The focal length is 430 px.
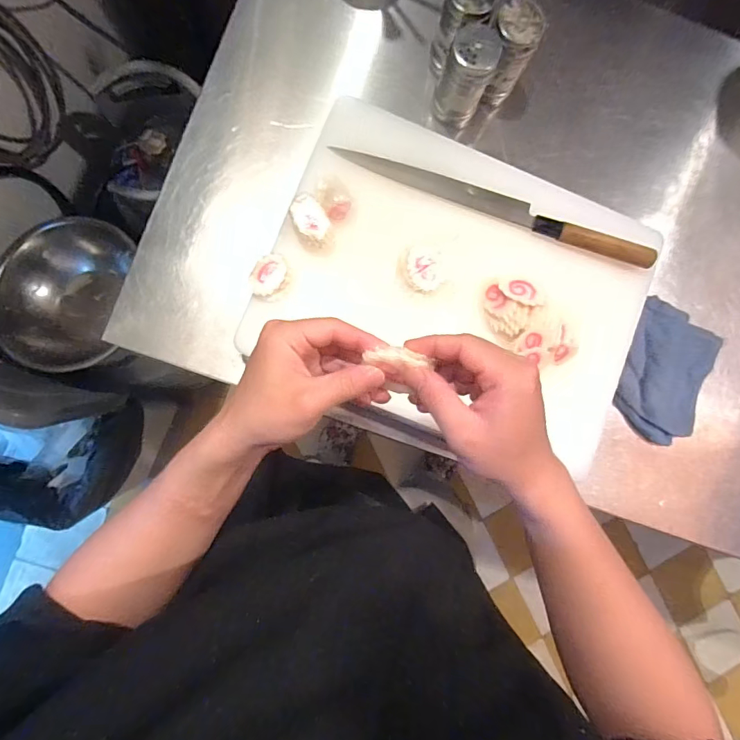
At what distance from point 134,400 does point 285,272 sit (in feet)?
1.965

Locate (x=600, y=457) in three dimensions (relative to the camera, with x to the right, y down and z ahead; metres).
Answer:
(0.268, 0.102, 0.505)

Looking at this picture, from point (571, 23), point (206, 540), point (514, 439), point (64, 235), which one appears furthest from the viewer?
point (64, 235)

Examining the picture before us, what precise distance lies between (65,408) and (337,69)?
24.22 inches

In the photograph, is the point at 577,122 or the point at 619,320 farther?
the point at 577,122

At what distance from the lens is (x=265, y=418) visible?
0.282 meters

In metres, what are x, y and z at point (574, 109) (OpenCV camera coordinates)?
(0.252, -0.321, 0.535)

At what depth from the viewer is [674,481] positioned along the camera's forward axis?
0.519 metres

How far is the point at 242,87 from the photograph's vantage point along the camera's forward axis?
49.5 cm

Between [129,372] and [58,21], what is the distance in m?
0.651

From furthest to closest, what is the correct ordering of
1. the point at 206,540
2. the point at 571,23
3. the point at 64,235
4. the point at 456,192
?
the point at 64,235, the point at 571,23, the point at 456,192, the point at 206,540

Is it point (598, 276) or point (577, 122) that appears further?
point (577, 122)

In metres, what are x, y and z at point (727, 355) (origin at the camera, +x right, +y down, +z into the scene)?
(0.435, -0.018, 0.527)

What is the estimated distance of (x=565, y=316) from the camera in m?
0.461

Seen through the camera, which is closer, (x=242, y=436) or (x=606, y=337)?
(x=242, y=436)

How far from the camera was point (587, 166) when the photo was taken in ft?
1.772

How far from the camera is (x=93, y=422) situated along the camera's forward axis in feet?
3.073

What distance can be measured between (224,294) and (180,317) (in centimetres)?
5.3

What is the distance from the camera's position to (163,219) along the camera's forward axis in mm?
477

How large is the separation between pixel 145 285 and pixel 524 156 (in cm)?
46.5

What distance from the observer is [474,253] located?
45.3 cm

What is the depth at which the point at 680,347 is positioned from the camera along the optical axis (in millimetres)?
502

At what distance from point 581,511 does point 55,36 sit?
3.692ft
